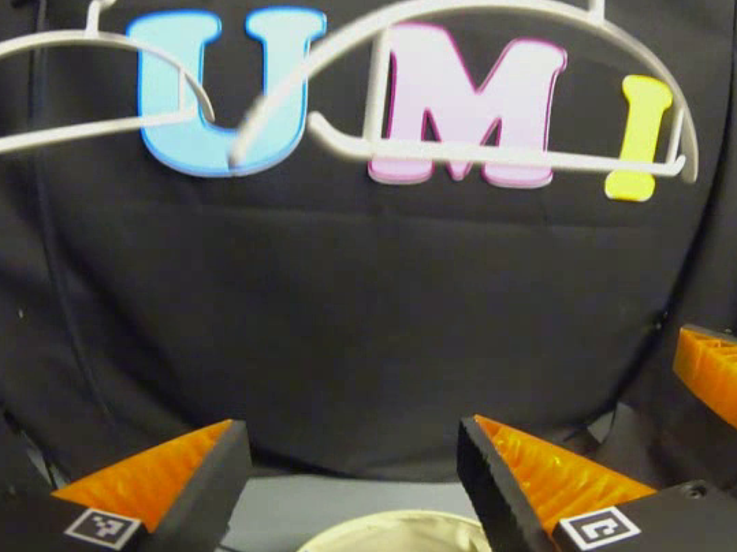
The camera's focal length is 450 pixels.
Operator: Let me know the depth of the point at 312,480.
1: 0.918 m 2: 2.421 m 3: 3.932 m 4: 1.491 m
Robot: 1
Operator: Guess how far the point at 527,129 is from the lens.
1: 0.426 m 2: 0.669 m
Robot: 2
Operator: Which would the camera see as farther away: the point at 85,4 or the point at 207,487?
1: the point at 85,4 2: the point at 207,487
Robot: 1
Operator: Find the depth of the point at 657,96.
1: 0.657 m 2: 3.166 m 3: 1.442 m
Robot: 1
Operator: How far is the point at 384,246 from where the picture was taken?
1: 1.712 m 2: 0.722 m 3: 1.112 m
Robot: 2
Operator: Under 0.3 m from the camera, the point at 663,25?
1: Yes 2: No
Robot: 2
